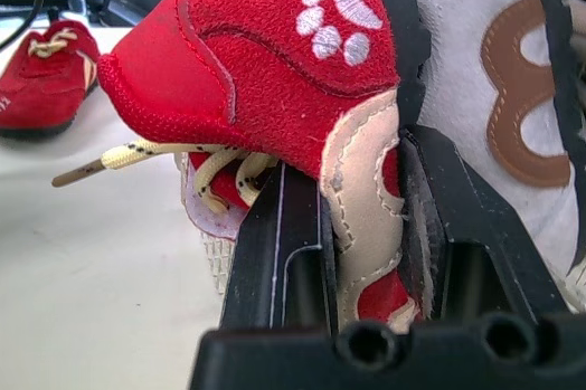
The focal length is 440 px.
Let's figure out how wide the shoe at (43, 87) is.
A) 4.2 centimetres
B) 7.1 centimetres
B) 7.1 centimetres
